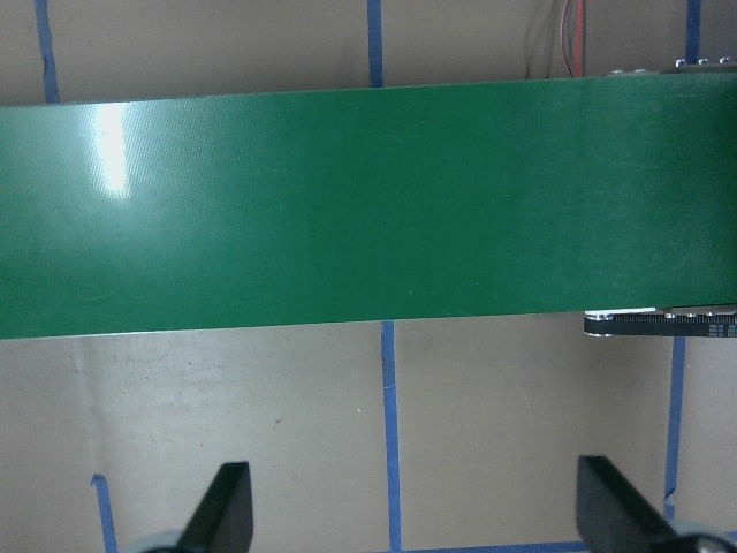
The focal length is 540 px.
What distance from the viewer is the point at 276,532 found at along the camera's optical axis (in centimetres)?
46.2

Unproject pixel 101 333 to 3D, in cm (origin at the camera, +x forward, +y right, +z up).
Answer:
(35.5, -17.8, -3.8)

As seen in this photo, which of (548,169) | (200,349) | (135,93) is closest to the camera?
(548,169)

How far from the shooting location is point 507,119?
1.097 feet

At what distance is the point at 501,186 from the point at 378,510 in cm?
29.5

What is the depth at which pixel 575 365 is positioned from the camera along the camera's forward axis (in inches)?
17.38

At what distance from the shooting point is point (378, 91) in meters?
0.331

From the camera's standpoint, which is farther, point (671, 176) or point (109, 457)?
point (109, 457)

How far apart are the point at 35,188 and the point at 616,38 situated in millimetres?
418

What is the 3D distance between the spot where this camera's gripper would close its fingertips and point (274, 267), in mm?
214

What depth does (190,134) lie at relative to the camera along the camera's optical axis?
1.101ft

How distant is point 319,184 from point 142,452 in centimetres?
28.0

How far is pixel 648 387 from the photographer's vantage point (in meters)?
0.446

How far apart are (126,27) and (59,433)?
328mm

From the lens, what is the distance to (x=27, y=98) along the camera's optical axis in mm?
397

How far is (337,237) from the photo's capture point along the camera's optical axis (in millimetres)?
347

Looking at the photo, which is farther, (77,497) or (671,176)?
(77,497)

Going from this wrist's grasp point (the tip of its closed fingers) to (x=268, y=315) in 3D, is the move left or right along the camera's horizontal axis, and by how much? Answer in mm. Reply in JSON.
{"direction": "left", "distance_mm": 79}

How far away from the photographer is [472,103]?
0.332 meters

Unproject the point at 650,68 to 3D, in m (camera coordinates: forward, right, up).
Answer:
(0.401, 0.210, 0.156)

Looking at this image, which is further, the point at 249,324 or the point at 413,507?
the point at 413,507

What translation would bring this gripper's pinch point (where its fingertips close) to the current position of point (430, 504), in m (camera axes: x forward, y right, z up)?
(0.300, 0.039, -0.138)

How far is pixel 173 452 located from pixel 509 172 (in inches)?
13.72

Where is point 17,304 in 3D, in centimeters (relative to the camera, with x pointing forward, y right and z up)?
(35.1, -23.2, -1.8)

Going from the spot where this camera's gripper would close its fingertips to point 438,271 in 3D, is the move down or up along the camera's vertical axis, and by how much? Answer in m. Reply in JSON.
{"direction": "up", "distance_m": 0.061}

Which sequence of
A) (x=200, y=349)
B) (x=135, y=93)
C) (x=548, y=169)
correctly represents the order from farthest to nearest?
(x=200, y=349), (x=135, y=93), (x=548, y=169)

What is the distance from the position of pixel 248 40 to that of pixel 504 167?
8.29 inches
